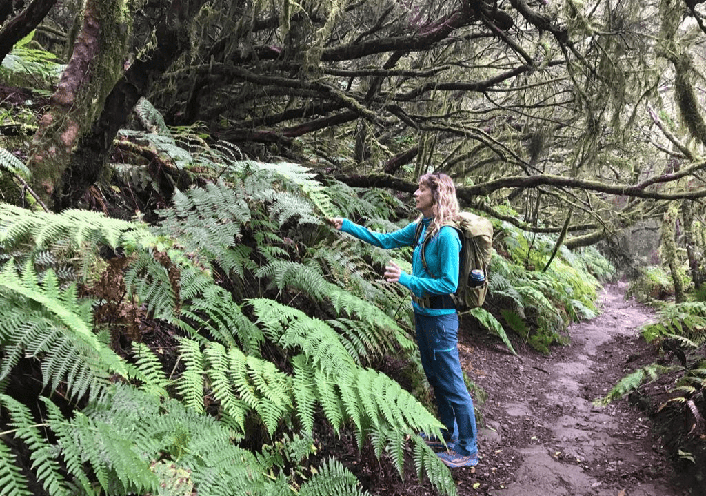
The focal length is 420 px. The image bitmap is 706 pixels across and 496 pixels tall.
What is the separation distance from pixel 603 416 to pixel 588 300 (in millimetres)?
7557

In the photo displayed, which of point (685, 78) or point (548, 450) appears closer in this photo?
point (548, 450)

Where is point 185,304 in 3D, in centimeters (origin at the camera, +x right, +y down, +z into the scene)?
(-102, 34, 258)

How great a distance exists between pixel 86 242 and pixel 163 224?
862 millimetres

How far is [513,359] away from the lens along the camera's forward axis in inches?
251

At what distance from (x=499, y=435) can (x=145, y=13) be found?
615 centimetres

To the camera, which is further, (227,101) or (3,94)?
(227,101)

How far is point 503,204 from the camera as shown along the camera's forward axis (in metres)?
10.9

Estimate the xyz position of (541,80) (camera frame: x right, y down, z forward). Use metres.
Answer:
(2.97, -2.65, 6.66)

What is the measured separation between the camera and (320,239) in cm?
431

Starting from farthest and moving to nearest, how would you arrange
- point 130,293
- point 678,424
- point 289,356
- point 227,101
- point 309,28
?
point 227,101
point 309,28
point 678,424
point 289,356
point 130,293

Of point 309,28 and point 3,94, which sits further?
point 309,28

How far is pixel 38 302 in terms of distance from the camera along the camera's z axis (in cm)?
168

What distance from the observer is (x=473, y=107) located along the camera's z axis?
29.8 feet

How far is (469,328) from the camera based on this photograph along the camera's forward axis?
272 inches

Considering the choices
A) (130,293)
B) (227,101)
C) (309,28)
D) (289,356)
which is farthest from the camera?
(227,101)

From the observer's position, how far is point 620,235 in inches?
320

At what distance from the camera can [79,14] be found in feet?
10.1

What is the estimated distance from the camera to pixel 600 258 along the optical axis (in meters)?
18.5

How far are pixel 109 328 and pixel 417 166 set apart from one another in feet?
16.3

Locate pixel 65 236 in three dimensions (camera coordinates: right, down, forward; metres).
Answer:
(-1.38, -0.05, 2.02)

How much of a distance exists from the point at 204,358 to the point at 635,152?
9.51 meters

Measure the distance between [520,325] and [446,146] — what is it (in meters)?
4.35
